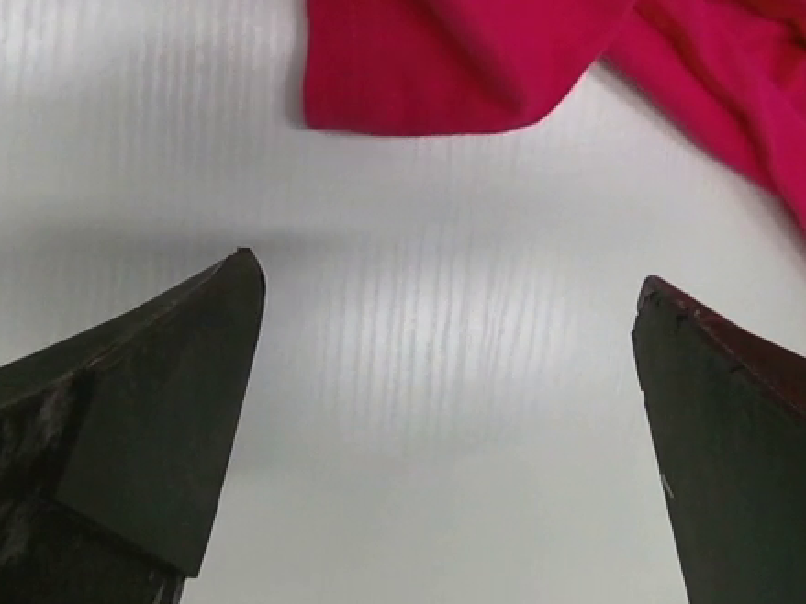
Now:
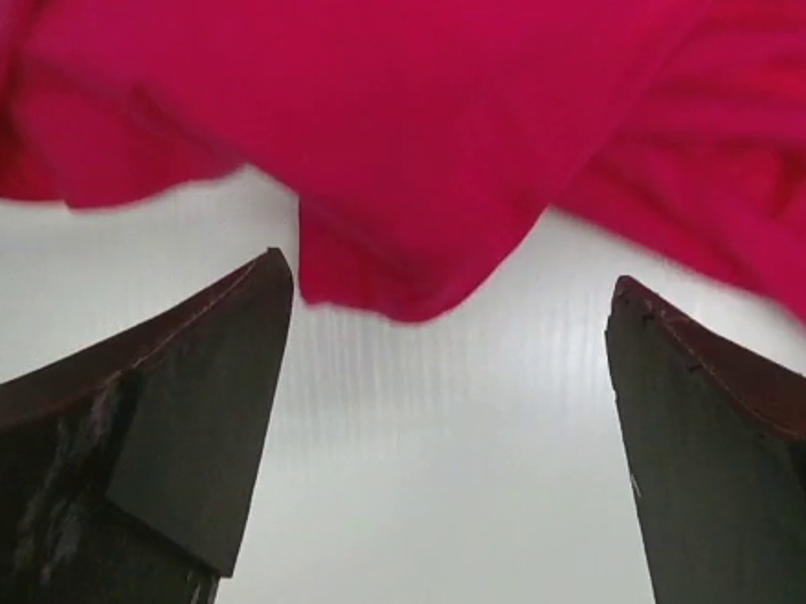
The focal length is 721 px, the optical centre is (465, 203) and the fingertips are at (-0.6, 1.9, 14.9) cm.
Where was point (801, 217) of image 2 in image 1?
[799, 97]
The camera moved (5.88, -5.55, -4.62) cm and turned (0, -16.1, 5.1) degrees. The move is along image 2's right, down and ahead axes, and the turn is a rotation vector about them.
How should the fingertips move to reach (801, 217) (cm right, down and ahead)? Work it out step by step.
Match in image 1: (799, 97)
Lens distortion: small
Without the rotation = (799, 97) rotated by (0, 16.1, -5.1) degrees = (1076, 31)
Disparity in x = 1076 - 801 = 275 px
Pixels from centre = 1076 - 465 = 611 px
Depth = (focal length * move right - pixels from centre * move ahead) / disparity = (721 * 5.88 - 611 * (-4.62)) / 275 = (4239.48 - (-2822.82)) / 275 = 7062.3 / 275 = 25.7 cm
Right of the camera = (x - centre x) * depth / focal length = (801 - 465) * 25.7 / 721 = 12.0 cm
Down from the camera = (y - centre y) * depth / focal length = (217 - 203) * 25.7 / 721 = 0.5 cm
Offset = (right, down, depth) - fingertips = (12.0, 0.5, 25.7) - (-0.6, 1.9, 14.9) = (12.6, -1.4, 10.8) cm
Between the fingers? no
